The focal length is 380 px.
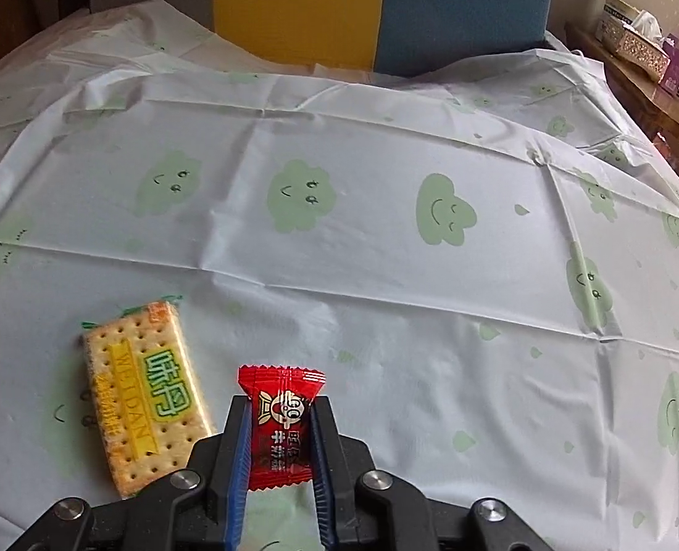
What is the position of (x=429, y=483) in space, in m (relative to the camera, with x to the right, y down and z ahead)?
(0.046, 0.096, 0.156)

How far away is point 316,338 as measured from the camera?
19.2 cm

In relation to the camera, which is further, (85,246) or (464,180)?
(464,180)

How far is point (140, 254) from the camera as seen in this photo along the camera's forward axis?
20.7cm

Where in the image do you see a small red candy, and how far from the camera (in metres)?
(282, 424), 0.113 metres

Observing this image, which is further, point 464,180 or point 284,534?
point 464,180

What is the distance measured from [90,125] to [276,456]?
1.085ft

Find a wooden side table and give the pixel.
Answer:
(670,108)

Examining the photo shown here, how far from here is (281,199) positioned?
0.245 metres

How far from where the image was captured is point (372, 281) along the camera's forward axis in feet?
0.711

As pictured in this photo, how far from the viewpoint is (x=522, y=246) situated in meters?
0.248

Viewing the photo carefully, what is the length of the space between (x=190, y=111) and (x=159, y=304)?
201mm

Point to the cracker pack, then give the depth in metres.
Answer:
(143, 394), 0.145 metres

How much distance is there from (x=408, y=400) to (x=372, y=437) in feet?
0.087

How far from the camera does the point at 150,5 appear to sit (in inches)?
23.07

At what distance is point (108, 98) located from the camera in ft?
1.008

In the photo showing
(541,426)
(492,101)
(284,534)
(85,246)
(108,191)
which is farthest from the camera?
(492,101)

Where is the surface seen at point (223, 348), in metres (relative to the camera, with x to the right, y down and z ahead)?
(-0.058, 0.037, 0.182)

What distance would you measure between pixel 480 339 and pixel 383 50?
756 millimetres

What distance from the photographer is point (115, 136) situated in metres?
0.266
